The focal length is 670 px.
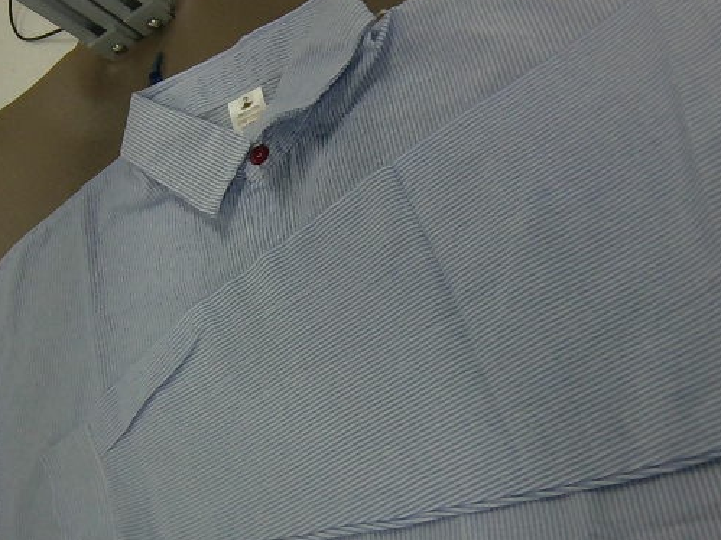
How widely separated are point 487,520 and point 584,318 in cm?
10.2

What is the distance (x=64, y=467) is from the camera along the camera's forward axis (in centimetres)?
42.2

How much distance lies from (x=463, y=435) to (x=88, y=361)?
0.258 meters

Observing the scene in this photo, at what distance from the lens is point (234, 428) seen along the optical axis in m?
0.374

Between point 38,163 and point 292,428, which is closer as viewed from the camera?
point 292,428

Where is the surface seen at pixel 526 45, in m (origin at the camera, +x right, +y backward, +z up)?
(0.084, -0.344, 0.113)

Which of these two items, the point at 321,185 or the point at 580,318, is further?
the point at 321,185

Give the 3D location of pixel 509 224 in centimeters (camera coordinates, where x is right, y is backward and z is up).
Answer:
(7.2, -32.7, 2.2)

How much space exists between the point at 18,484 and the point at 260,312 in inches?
8.73

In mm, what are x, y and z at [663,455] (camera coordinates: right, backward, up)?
(125, -278, -77)

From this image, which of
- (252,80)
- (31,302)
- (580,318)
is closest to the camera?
(580,318)

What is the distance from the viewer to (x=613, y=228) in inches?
12.08

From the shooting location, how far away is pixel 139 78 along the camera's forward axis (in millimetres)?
461

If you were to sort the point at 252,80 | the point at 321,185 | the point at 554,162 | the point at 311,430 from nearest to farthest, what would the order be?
1. the point at 554,162
2. the point at 311,430
3. the point at 321,185
4. the point at 252,80

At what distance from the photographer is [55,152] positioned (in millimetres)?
487

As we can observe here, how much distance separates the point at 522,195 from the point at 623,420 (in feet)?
0.373

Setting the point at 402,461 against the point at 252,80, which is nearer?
the point at 402,461

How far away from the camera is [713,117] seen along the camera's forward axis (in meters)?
0.295

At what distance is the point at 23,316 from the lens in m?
0.470

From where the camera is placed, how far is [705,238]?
287mm

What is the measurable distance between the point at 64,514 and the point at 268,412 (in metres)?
0.164

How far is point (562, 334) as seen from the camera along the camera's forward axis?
306 mm

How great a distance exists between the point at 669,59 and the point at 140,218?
31.8 centimetres
